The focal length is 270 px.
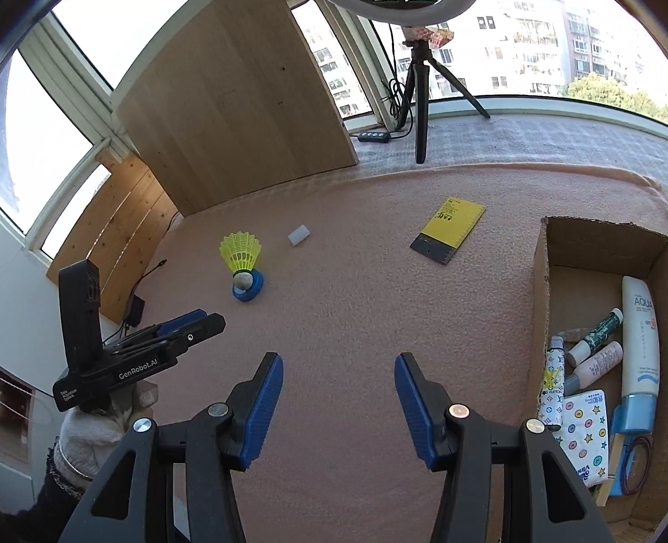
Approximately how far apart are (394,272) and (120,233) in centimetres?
75.3

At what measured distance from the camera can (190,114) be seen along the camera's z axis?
43.5 cm

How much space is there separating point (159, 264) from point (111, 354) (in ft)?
1.713

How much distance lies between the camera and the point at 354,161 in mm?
439

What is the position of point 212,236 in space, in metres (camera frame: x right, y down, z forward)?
(-0.263, -0.080, 0.537)

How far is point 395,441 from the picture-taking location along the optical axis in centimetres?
19.0

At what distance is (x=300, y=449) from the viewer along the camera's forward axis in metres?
0.218

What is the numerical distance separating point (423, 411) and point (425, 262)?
22.1cm

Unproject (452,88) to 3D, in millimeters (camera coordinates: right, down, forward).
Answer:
(230, -366, 401)

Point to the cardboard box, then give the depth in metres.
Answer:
(540, 292), 0.165 metres

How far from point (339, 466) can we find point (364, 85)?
57.0cm

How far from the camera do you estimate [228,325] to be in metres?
0.357

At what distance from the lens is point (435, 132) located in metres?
0.411

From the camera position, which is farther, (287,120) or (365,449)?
(287,120)

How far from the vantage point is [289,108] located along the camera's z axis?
0.391m

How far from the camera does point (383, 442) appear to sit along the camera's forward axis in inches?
7.62

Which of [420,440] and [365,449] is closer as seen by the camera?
[420,440]
